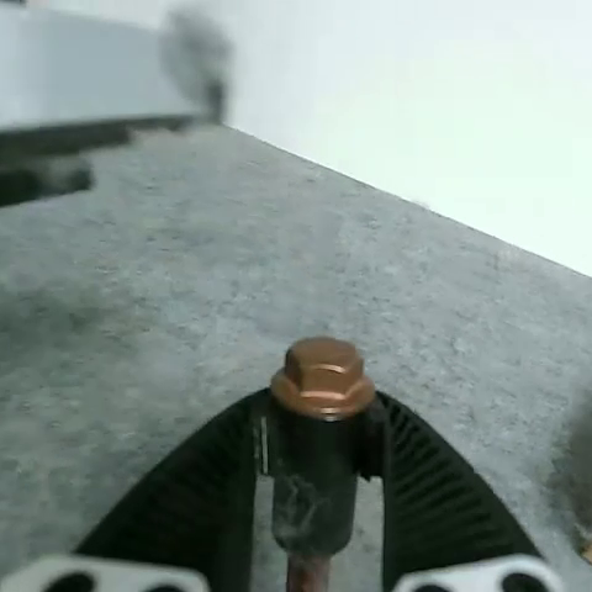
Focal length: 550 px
For the copper-coloured bolt, the width is 2.0 cm.
The range from the camera to the black sleeve is 11.4 cm.
